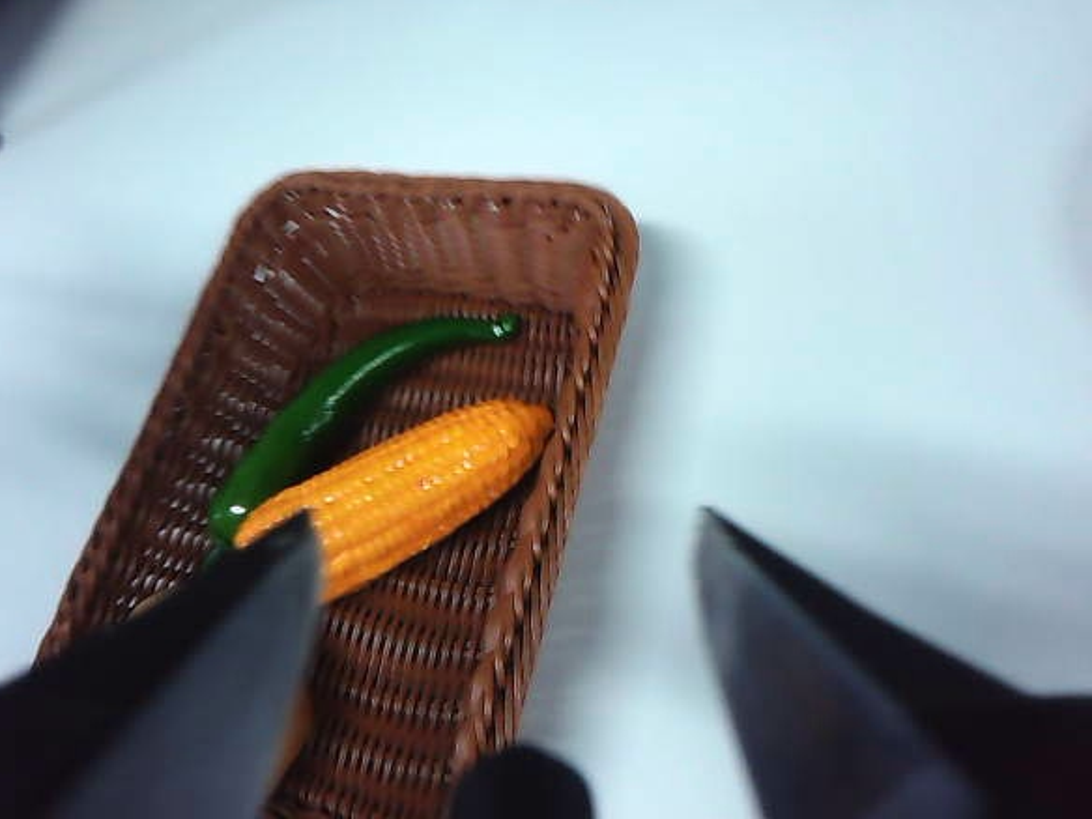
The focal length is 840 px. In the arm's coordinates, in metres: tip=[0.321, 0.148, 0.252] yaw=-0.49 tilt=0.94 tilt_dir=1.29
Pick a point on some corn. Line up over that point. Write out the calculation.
Corn: at (384, 505)
Spot straight below the gripper: (667, 755)
Error right in the image ≈ -0.095 m
Error up in the image ≈ 0.082 m
Image right, in the arm's axes = (cos(yaw), sin(yaw)) = (cos(-0.49), sin(-0.49)) = (0.882, -0.471)
Image up, in the arm's axes = (-sin(yaw), cos(yaw)) = (0.471, 0.882)
Move = error right * image right + error up * image up = -0.095 * (0.882, -0.471) + 0.082 * (0.471, 0.882) = (-0.045, 0.117) m
New position = tip + move = (0.321, 0.148) + (-0.045, 0.117) = (0.276, 0.265) m
Length of the move = sqrt((-0.045)^2 + 0.117^2) = 0.125 m
Lined up to begin with (within 0.02 m)? 0.125 >= 0.02, so no
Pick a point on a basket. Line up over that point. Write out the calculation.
Basket: at (333, 258)
Spot straight below the gripper: (667, 755)
Error right in the image ≈ -0.143 m
Error up in the image ≈ 0.225 m
Image right, in the arm's axes = (cos(yaw), sin(yaw)) = (cos(-0.49), sin(-0.49)) = (0.882, -0.471)
Image up, in the arm's axes = (-sin(yaw), cos(yaw)) = (0.471, 0.882)
Move = error right * image right + error up * image up = -0.143 * (0.882, -0.471) + 0.225 * (0.471, 0.882) = (-0.020, 0.266) m
New position = tip + move = (0.321, 0.148) + (-0.020, 0.266) = (0.301, 0.414) m
Length of the move = sqrt((-0.020)^2 + 0.266^2) = 0.267 m
Lined up to begin with (within 0.02 m)? 0.267 >= 0.02, so no
